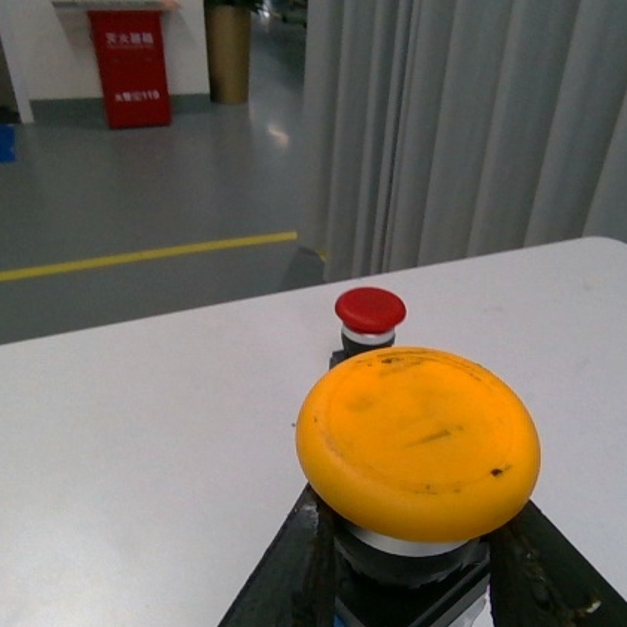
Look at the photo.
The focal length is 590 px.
the yellow button distance to camera ... 8.4 centimeters.
the yellow button width, estimated ... 3.6 centimeters.
